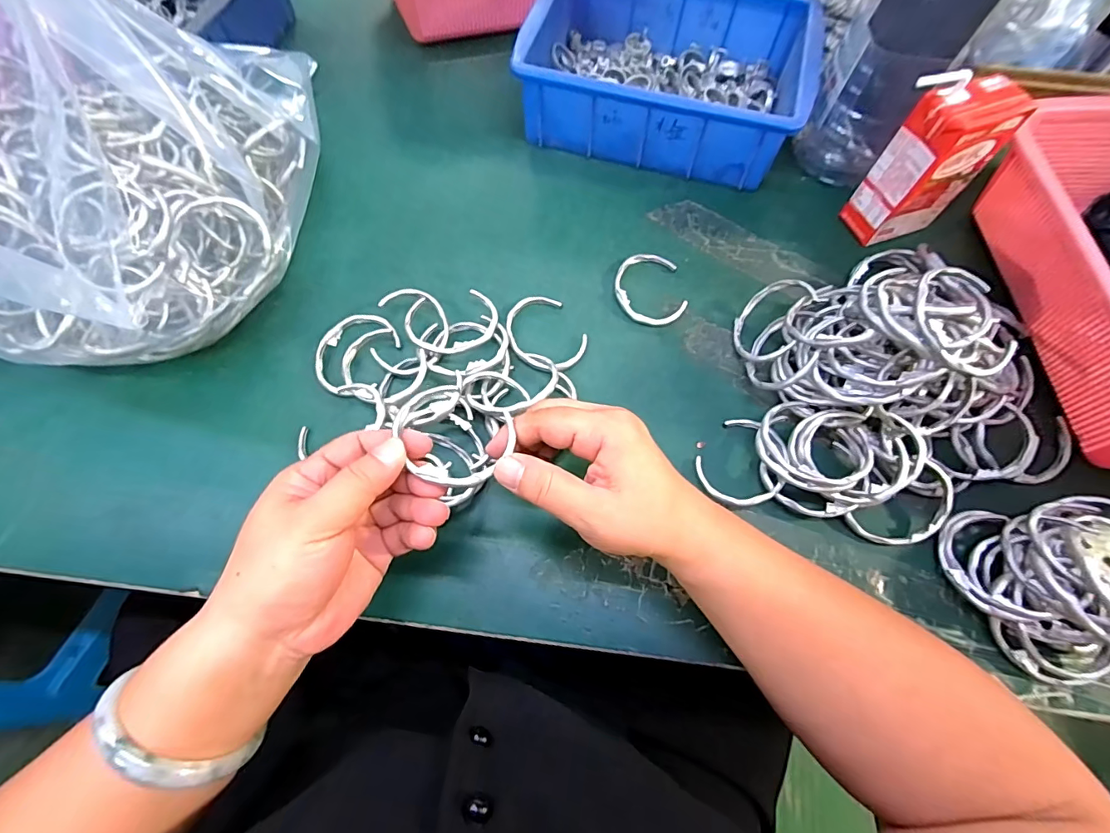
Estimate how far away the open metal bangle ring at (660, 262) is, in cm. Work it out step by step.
Opposite edges: (616, 300), (687, 300)
Physical span: about 5.8 cm
Apparent span = 687 - 616 = 71 px
Focal length: about 470 px
Distance from the camera = focal length * physical span / apparent span = 470 * 5.8 / 71 = 38.4 cm
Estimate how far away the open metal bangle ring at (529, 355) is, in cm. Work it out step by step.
Opposite edges: (508, 334), (587, 335)
Physical span: about 6.1 cm
Apparent span = sqrt((587 - 508)^2 + (335 - 334)^2) = 79 px
Distance from the camera = focal length * physical span / apparent span = 470 * 6.1 / 79 = 36.3 cm
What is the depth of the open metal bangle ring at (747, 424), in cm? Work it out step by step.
Opposite edges: (725, 421), (760, 504)
Physical span: about 6.1 cm
Apparent span = sqrt((760 - 725)^2 + (504 - 421)^2) = 90 px
Distance from the camera = focal length * physical span / apparent span = 470 * 6.1 / 90 = 31.9 cm
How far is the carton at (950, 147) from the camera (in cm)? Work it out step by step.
Opposite edges: (1003, 75), (855, 239)
Physical span: about 17.4 cm
Apparent span = sqrt((1003 - 855)^2 + (239 - 75)^2) = 221 px
Distance from the camera = focal length * physical span / apparent span = 470 * 17.4 / 221 = 37.0 cm
